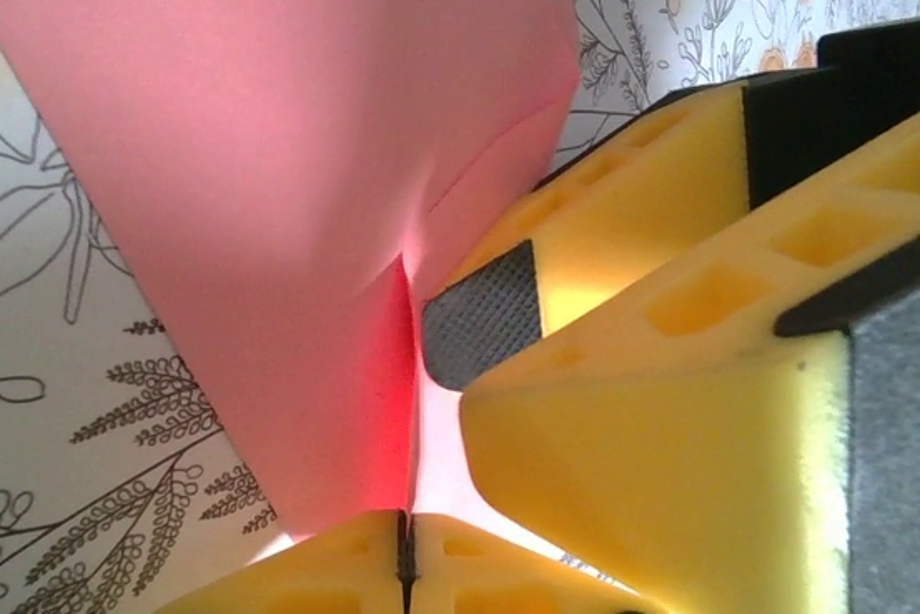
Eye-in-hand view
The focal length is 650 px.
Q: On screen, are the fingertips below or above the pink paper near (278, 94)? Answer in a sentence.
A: The fingertips appear below the pink paper near (278, 94) in the shot.
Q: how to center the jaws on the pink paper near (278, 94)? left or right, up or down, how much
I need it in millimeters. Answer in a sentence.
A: The gripper is lined up with the pink paper near (278, 94) once it moves 17mm left and 60mm up.
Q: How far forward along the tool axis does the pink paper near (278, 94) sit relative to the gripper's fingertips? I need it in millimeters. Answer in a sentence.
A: Along where the gripper points, the separation between its tips and the pink paper near (278, 94) is 20mm.
